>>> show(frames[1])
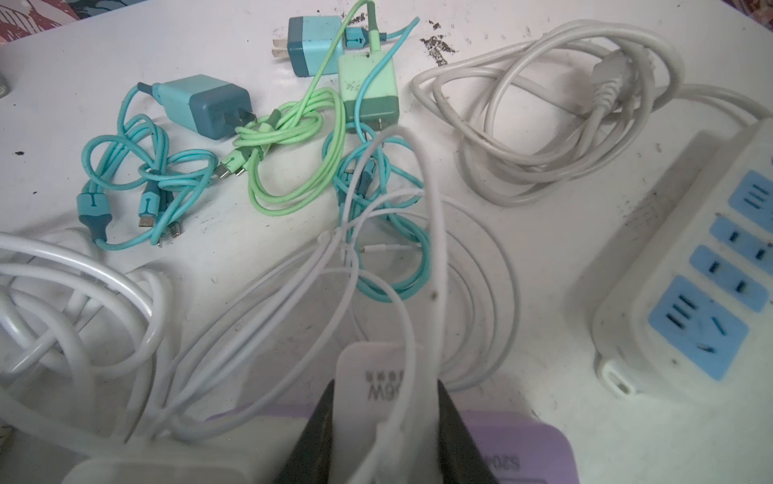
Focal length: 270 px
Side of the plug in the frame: left.
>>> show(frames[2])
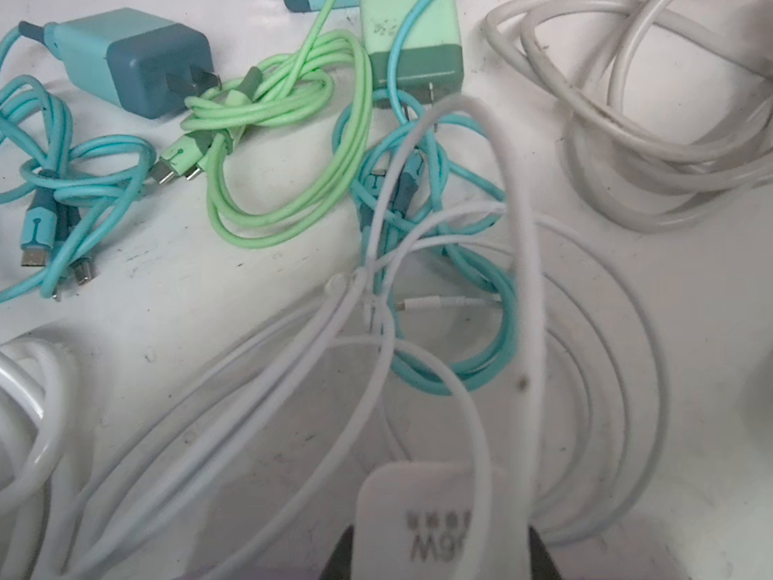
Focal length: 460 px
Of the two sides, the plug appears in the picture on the left.
